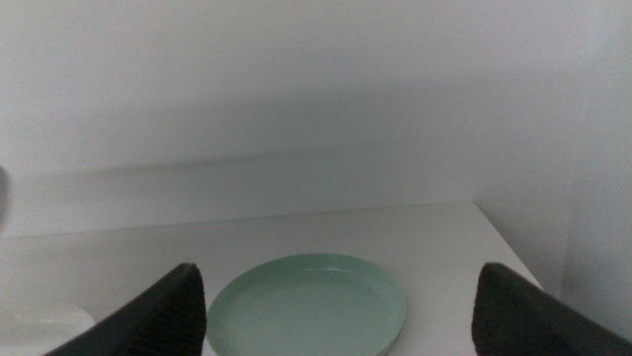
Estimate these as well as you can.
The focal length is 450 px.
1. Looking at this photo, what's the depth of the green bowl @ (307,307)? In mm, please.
453
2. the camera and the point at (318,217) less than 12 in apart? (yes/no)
No.
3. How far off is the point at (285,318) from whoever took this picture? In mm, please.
438
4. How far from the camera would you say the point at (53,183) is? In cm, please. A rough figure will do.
67
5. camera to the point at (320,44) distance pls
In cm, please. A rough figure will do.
59
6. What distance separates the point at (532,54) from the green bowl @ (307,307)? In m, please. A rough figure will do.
0.44
